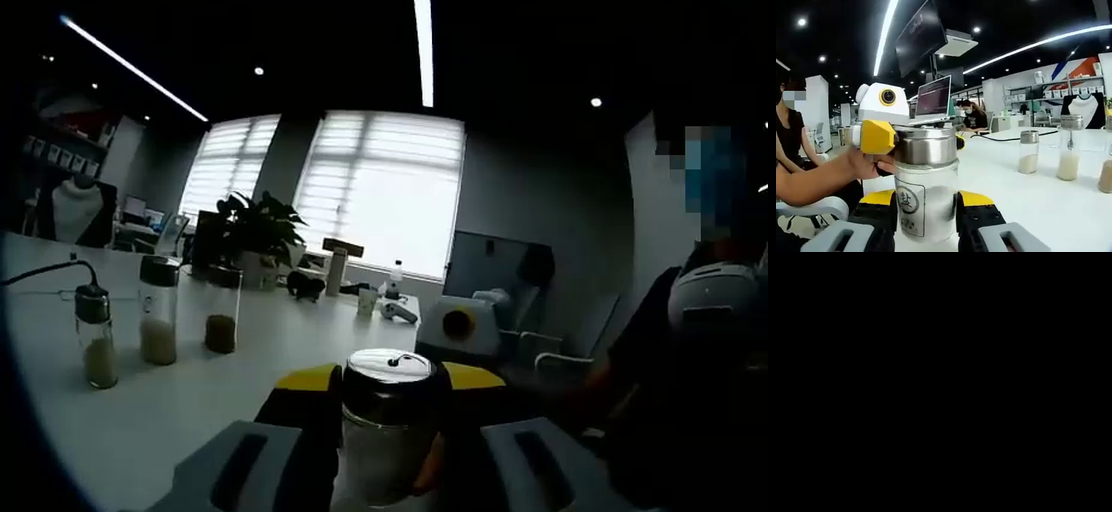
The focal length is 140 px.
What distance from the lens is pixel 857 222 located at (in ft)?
0.18

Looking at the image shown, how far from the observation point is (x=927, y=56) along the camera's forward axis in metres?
0.78

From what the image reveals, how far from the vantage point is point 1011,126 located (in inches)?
126.28

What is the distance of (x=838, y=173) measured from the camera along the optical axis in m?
0.20

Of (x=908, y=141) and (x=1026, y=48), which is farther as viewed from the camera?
(x=1026, y=48)

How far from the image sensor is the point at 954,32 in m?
2.63

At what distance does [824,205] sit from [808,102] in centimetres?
457.3

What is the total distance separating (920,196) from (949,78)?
76.1cm

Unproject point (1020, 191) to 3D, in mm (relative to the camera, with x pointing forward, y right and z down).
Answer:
(205, 134, 110)

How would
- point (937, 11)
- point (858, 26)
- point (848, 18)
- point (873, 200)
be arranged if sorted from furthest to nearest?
point (858, 26), point (848, 18), point (937, 11), point (873, 200)

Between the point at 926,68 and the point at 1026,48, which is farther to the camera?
the point at 926,68

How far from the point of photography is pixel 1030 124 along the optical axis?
3.78m

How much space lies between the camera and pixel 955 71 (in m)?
2.02

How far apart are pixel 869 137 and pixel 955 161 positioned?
60 mm

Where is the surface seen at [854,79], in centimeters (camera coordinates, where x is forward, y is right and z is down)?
(465.9, -343.1, -185.2)

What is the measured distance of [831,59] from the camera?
2861mm

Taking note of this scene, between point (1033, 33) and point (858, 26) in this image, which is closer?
point (858, 26)

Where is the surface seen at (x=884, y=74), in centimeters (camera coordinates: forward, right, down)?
(482.5, -219.1, -196.3)

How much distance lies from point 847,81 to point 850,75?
549 mm

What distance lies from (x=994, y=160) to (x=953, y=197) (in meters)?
0.33

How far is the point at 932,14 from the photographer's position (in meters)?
0.61

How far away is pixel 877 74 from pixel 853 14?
3.07m

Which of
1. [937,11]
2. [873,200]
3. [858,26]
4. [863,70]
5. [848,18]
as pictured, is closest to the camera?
[873,200]
